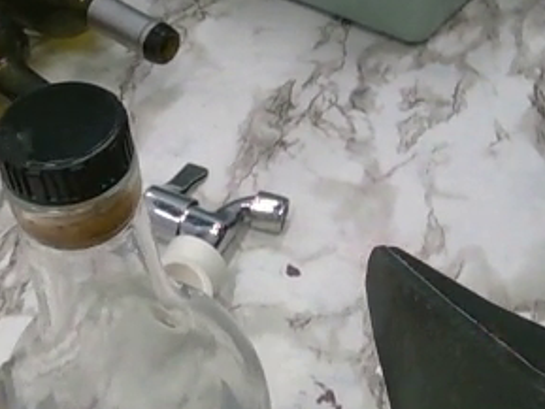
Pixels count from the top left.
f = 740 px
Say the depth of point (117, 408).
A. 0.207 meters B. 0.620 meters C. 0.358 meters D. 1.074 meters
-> A
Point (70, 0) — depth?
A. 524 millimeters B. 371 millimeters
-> A
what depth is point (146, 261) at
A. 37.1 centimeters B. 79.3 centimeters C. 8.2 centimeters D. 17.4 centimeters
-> D
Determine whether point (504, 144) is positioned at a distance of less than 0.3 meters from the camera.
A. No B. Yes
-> A
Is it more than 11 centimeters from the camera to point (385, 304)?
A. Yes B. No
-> A
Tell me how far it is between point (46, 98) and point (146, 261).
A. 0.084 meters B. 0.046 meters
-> B
